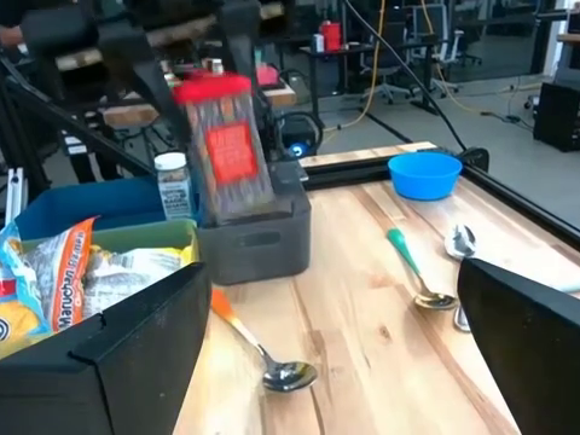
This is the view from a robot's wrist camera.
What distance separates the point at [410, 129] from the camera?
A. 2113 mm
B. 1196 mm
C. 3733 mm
C

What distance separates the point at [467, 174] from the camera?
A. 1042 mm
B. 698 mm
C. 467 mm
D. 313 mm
B

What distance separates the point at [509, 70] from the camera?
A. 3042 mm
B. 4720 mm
B

